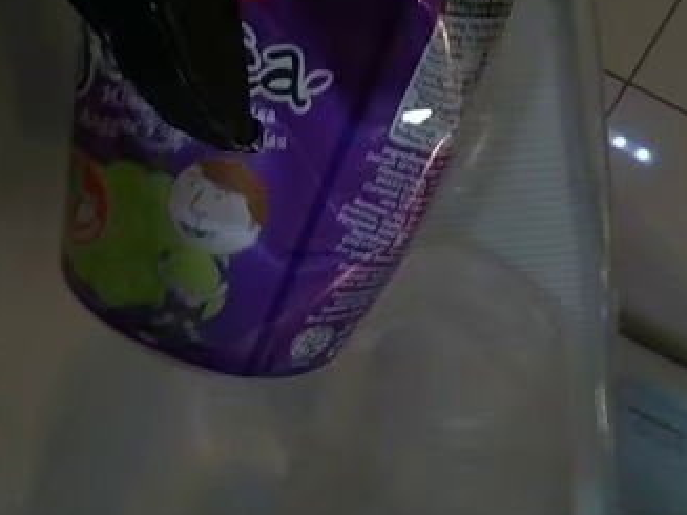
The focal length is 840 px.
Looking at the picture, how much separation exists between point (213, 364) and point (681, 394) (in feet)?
2.30

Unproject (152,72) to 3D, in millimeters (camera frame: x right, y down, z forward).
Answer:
(-20, -19, 88)

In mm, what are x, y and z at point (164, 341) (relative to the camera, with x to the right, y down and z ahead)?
(-30, 14, 142)

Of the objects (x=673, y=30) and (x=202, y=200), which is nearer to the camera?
(x=202, y=200)

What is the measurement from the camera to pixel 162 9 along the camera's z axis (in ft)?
0.26

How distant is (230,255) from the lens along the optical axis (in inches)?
5.16

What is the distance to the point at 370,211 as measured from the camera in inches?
5.04

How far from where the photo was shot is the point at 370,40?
0.12 metres

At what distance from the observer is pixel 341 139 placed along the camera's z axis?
12.1 cm

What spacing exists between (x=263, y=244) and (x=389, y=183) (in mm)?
22

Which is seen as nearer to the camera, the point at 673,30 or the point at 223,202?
the point at 223,202

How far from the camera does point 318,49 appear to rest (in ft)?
0.38

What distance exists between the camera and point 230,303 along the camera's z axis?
134 millimetres

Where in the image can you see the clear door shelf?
[564, 154]

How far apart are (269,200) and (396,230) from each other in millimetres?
21

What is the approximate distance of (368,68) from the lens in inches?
4.61

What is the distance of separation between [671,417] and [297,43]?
2.345ft
